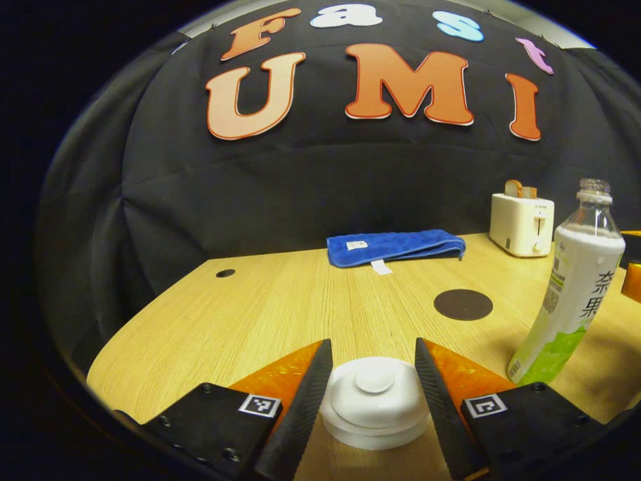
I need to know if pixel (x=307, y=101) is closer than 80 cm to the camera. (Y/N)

Y

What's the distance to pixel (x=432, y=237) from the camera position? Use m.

The camera is 0.53 m from pixel (x=432, y=237).

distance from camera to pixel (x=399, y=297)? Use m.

Approximately 0.36 m.

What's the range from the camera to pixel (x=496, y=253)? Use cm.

Close to 46 cm.

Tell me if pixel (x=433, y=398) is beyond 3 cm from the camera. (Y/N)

Y

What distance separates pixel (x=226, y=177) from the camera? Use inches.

24 in.

